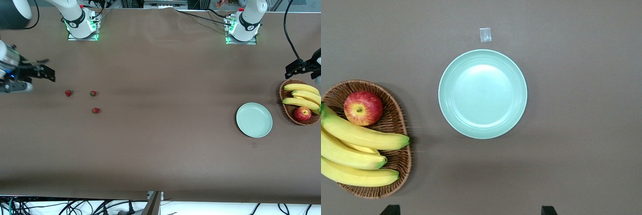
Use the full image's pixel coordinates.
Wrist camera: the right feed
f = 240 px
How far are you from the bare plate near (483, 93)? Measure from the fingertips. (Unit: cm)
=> 40.0
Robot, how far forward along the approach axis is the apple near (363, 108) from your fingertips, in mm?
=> 338
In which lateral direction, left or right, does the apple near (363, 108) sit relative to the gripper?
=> left
